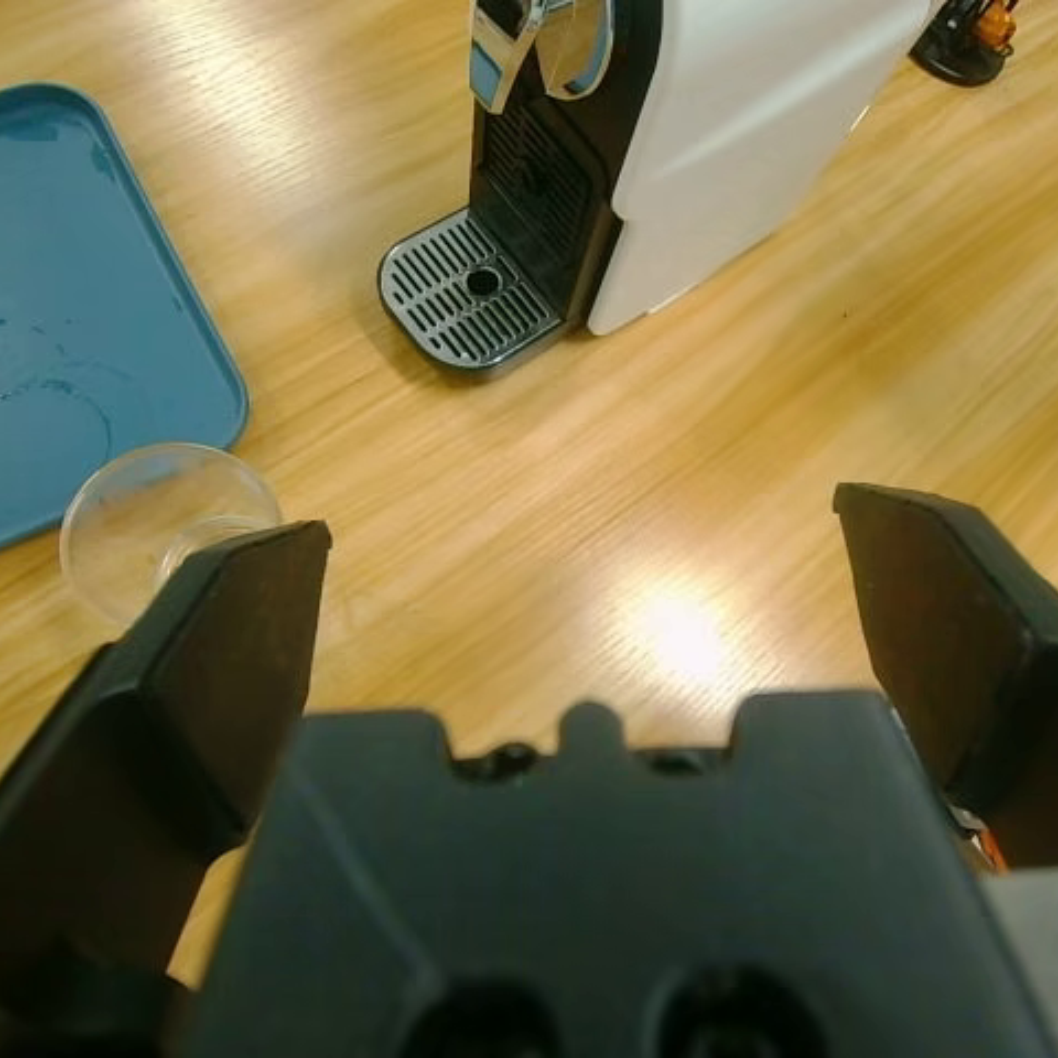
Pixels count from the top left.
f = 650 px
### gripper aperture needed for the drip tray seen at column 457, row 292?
roughly 8.2 centimeters

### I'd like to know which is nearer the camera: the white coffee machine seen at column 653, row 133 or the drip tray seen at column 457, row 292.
The white coffee machine is in front.

